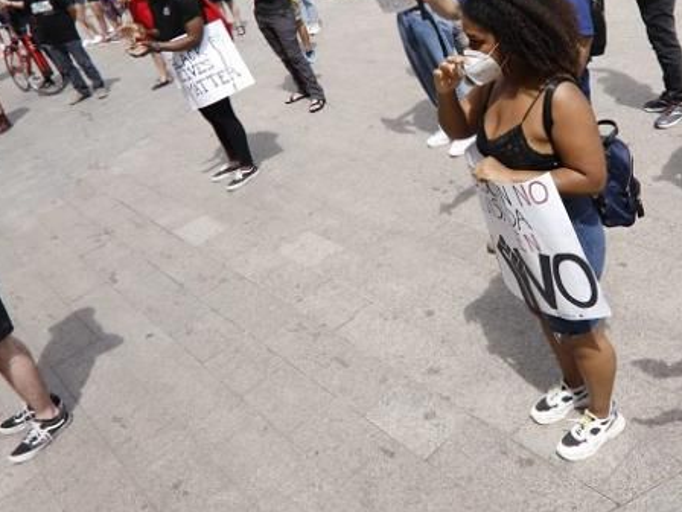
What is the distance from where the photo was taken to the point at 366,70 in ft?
30.2

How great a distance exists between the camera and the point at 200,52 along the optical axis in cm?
639

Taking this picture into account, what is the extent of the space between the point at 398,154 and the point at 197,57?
1.88m

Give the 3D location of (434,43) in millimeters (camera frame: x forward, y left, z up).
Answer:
(6252, -826, 1883)

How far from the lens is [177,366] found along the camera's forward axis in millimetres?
4812

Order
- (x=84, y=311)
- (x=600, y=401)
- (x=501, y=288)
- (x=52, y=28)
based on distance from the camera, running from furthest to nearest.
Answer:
(x=52, y=28) > (x=84, y=311) > (x=501, y=288) > (x=600, y=401)

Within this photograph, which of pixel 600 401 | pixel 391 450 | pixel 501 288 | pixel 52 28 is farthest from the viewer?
pixel 52 28

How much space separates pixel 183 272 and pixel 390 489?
10.2 feet

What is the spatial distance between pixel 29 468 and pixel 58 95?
9818 millimetres

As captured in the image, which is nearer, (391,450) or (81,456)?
(391,450)

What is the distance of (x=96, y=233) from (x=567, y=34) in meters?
5.61

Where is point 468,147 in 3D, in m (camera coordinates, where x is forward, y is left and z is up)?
(6.04, -1.08, 0.93)

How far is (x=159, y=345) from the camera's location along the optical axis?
5.11 m

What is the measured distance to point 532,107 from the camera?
8.13 ft

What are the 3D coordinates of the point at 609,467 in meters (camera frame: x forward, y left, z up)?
(2.96, -1.12, -0.87)

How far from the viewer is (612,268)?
406 centimetres

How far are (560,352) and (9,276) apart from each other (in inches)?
207

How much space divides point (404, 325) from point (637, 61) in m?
4.18

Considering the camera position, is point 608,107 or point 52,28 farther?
point 52,28

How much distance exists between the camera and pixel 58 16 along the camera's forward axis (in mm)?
11262

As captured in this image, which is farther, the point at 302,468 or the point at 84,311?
the point at 84,311

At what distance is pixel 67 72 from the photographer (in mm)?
12007

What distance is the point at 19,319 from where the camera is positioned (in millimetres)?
6071
